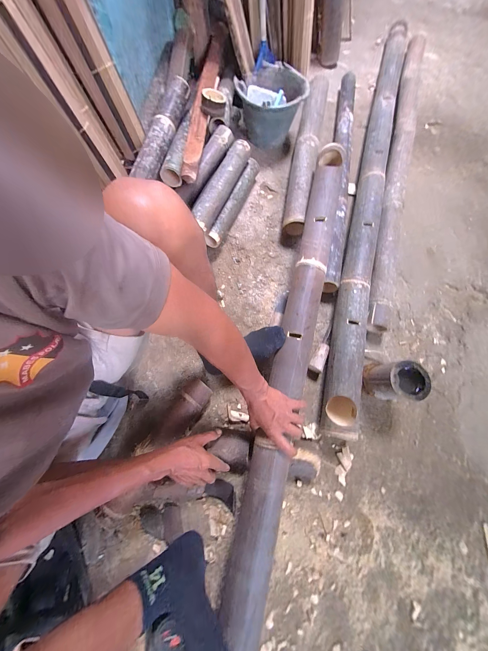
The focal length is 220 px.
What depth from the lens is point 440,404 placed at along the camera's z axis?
25.14 inches

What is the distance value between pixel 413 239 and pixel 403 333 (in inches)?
14.02

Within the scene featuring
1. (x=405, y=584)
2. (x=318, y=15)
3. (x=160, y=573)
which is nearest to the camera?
(x=160, y=573)

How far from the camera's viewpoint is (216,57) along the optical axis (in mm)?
865

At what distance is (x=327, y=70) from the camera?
3.595ft

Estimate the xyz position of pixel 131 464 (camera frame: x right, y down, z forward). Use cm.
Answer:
(-19.3, 24.0, 38.7)

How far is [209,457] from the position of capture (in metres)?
0.476

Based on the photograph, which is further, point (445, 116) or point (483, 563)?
point (445, 116)

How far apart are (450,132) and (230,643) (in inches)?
69.94

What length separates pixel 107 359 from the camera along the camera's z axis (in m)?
0.386

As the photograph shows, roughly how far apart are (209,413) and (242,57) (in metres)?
1.340

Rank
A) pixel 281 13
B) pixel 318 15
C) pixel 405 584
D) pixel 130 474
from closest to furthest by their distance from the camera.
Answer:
pixel 130 474 → pixel 405 584 → pixel 281 13 → pixel 318 15

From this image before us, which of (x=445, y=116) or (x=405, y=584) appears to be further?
(x=445, y=116)

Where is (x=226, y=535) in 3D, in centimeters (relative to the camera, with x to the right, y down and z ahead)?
(-4.1, 49.8, 53.3)

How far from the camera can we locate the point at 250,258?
0.781 m

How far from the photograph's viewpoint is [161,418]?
1.920 ft

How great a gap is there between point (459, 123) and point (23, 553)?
6.051 ft

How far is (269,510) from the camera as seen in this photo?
17.65 inches

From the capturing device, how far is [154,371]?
0.635m

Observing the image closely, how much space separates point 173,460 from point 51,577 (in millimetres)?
354

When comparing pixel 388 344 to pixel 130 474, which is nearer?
pixel 130 474

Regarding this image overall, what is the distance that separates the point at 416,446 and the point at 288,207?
814 mm

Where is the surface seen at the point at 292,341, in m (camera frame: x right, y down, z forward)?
(0.119, 0.041, 0.552)
